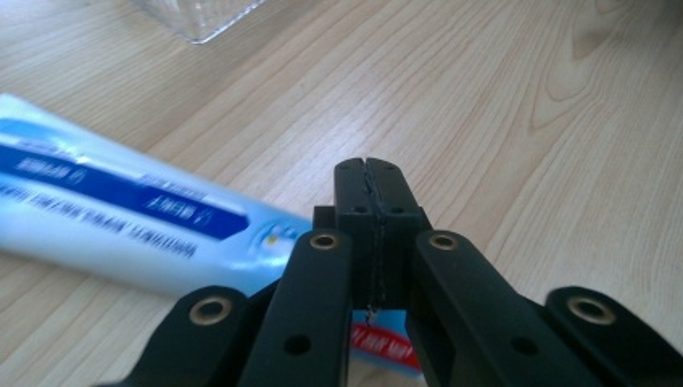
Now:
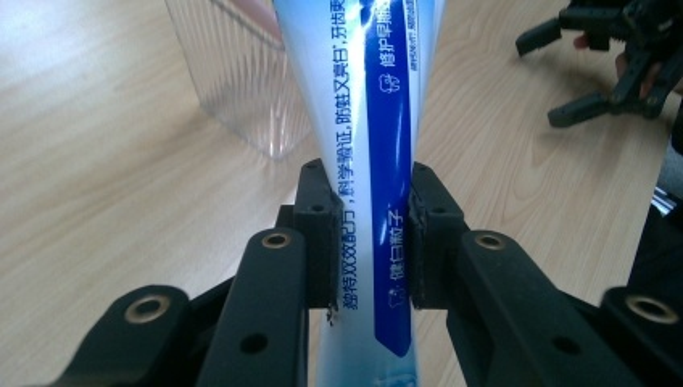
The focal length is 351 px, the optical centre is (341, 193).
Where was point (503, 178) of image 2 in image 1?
[531, 72]
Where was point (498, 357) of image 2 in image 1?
on the gripper
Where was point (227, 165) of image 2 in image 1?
[125, 50]
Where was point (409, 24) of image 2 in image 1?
out of view
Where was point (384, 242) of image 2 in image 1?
moved
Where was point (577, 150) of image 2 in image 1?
[637, 40]
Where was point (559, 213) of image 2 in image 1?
[615, 119]
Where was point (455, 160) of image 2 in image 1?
[460, 49]
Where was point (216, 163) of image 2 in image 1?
[108, 48]
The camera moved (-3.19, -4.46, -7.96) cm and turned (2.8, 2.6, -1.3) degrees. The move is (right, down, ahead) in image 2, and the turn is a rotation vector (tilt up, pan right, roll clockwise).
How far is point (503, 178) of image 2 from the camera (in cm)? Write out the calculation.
Same point in image 1: (531, 72)
Lens distortion: small
With the camera's turn undone = (531, 72) rotated by (-2.8, -2.6, 1.3) degrees = (511, 97)
Parallax in y = 97 - 178 = -81 px
Pixels from centre = 97 - 193 = -96 px
Depth = (focal length * move down - pixels from centre * move ahead) / parallax = (351 * (-4.46) - (-96) * (-7.96)) / (-81) = (-1565.46 - 764.16) / (-81) = -2329.62 / (-81) = 28.8 cm
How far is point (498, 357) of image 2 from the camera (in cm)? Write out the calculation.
Same point in image 1: it moves with the camera, so can't triangulate
Depth: about 5.8 cm
